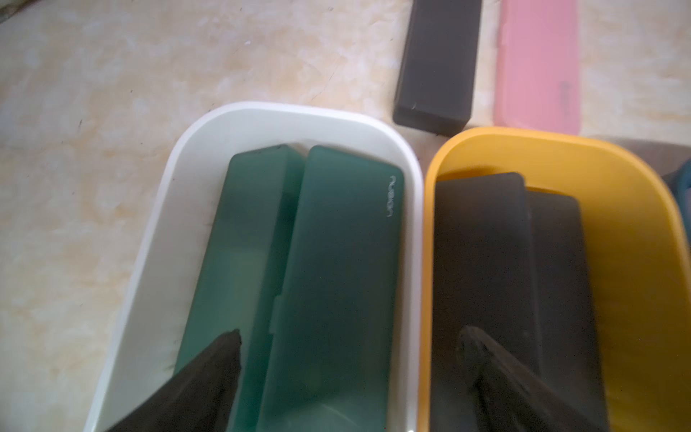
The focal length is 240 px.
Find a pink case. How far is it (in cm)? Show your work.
Location: (538, 92)
Edges: (497, 67), (578, 67)
Apparent size = 578 − 497 = 81 px
True size ≈ 8.4 cm
Distance = focal length × true size ÷ apparent size = 240 × 8.4 ÷ 81 = 24.9 cm
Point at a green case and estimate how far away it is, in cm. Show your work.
Location: (332, 320)
Edges: (282, 287), (394, 302)
Apparent size = √((394 − 282)² + (302 − 287)²) = 113 px
True size ≈ 6.7 cm
Distance = focal length × true size ÷ apparent size = 240 × 6.7 ÷ 113 = 14.2 cm
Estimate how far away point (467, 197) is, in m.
0.179
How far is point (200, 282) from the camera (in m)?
0.170
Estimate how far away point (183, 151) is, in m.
0.157
